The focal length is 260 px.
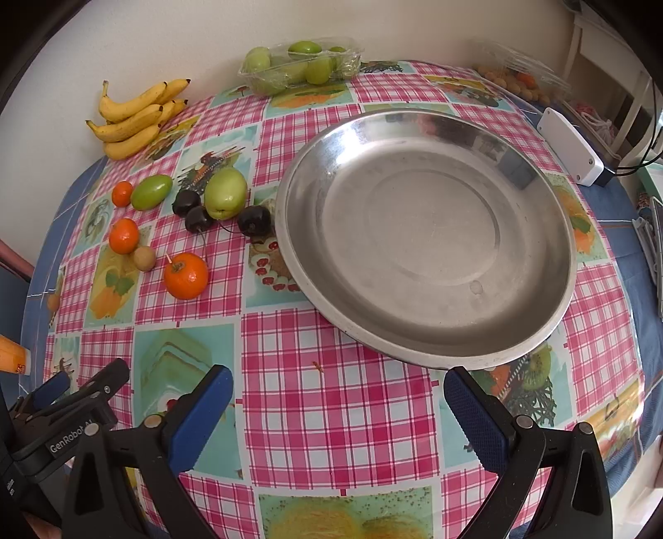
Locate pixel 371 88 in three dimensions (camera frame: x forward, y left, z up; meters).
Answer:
(0.270, -0.049, 0.286)

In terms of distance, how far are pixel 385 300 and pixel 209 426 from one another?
0.130 m

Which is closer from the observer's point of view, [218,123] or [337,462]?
[337,462]

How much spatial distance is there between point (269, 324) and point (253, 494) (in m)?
0.125

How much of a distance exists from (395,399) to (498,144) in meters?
0.242

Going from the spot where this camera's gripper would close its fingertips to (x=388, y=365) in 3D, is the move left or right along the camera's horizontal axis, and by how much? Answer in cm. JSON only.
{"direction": "right", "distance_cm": 3.1}

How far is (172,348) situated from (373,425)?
0.534ft

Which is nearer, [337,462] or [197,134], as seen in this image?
[337,462]

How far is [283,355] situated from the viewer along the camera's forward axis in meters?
0.163

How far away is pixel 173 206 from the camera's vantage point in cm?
20.3

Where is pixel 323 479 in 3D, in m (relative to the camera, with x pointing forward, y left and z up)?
(0.130, 0.008, -0.118)

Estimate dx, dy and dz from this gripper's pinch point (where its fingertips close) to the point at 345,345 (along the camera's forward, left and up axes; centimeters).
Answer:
(3.2, -0.5, 0.2)

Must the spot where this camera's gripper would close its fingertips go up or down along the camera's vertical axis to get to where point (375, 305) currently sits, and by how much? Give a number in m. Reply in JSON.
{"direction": "up", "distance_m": 0.028}

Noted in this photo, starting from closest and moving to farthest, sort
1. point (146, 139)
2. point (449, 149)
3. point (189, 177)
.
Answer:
point (449, 149)
point (189, 177)
point (146, 139)

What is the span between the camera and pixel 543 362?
5.38 inches

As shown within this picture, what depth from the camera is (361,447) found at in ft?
0.445

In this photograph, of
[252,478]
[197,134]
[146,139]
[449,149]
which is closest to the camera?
[252,478]

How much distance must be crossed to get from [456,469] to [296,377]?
4.88 inches

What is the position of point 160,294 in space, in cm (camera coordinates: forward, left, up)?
(19.3, 16.1, -0.2)

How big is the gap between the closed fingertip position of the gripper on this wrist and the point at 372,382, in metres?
0.036

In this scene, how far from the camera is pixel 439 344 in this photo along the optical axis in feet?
0.454

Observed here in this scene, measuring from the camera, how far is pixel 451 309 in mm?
161

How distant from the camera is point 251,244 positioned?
19.8cm

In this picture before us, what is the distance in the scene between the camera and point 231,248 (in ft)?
0.654

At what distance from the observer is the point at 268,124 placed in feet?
0.850

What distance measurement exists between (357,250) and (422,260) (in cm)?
4.8

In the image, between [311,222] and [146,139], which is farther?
[146,139]
